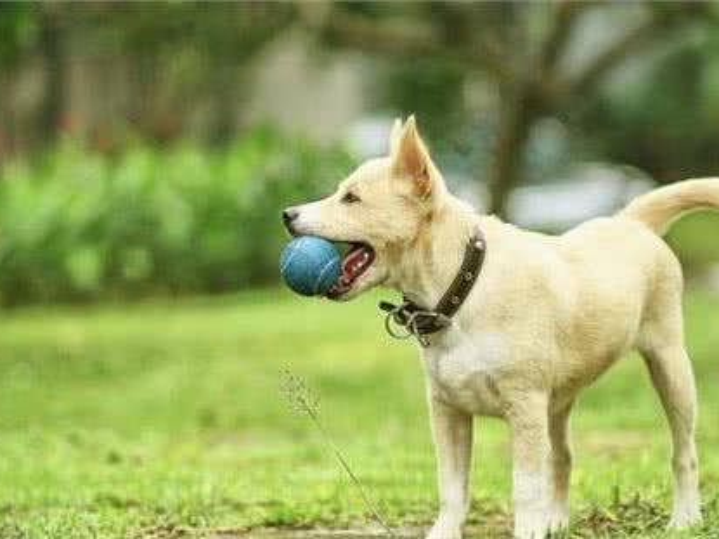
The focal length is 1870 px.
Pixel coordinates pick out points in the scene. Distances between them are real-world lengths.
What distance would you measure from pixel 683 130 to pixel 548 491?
88.0 ft

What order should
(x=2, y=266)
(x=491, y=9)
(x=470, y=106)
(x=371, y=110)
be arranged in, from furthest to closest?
(x=371, y=110) → (x=470, y=106) → (x=491, y=9) → (x=2, y=266)

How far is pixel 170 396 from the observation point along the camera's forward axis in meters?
11.8

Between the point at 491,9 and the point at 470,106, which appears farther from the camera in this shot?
the point at 470,106

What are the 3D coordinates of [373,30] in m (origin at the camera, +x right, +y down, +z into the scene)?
(0.15, -2.56, 20.06)

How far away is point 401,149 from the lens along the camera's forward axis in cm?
553

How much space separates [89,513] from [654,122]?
26.1 meters

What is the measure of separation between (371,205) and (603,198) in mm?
24727

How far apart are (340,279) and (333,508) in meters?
1.64

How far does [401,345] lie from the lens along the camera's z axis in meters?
14.6

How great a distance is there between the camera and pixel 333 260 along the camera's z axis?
556cm

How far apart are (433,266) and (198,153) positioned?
52.8ft

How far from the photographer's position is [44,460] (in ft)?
28.9

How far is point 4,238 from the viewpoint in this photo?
1834 cm

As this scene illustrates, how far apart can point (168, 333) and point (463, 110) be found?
41.7 feet

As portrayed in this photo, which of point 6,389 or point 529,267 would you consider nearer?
point 529,267

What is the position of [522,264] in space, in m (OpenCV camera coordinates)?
(0.50, -0.02, 5.72)

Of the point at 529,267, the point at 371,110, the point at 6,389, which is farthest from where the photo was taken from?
the point at 371,110

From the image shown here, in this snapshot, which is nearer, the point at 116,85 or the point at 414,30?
the point at 414,30

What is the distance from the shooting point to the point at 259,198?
20.6 meters

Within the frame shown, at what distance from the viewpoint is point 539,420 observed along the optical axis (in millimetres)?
5642

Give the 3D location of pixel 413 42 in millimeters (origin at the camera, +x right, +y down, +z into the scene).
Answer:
(592, -2500, 20607)

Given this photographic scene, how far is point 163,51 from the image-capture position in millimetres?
20306
